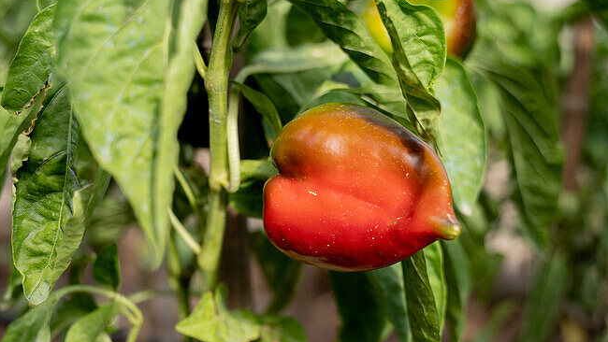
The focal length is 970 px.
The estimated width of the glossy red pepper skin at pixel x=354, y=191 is 76 mm.
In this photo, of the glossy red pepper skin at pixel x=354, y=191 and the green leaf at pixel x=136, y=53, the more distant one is the glossy red pepper skin.
